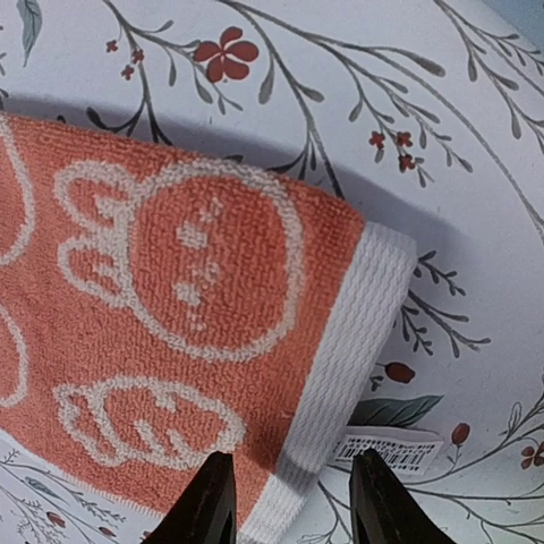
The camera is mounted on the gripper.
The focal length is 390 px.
1. In this picture, the towel located at (145,308) is left of the gripper or right?
Left
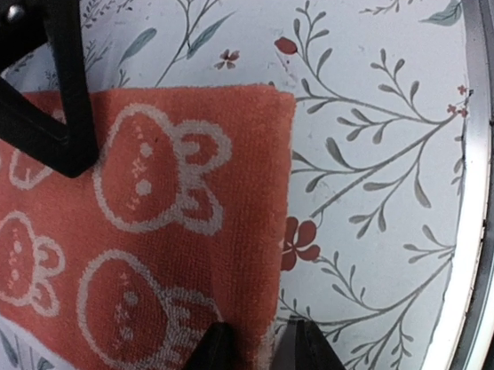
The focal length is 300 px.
2. In this picture, the towel located at (115,263) is left of the gripper or right?
Left
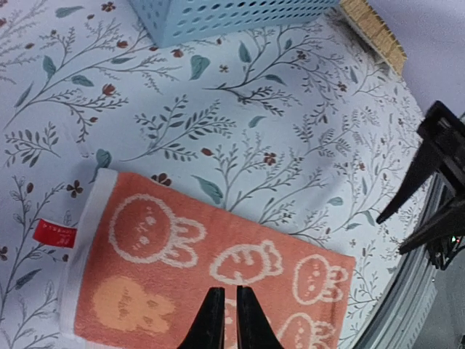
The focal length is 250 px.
3. In this picture, the basket located at (173,22) is left of the gripper or right?
Left
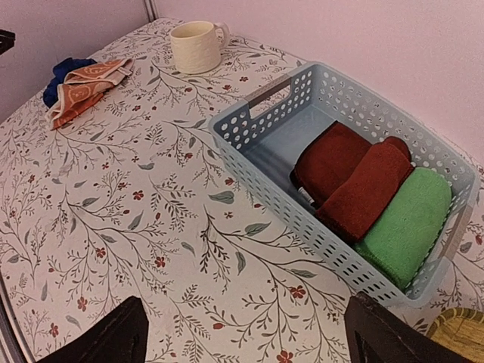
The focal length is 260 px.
4. In this picture, the towel located at (401,238) is left of the gripper or right?
Right
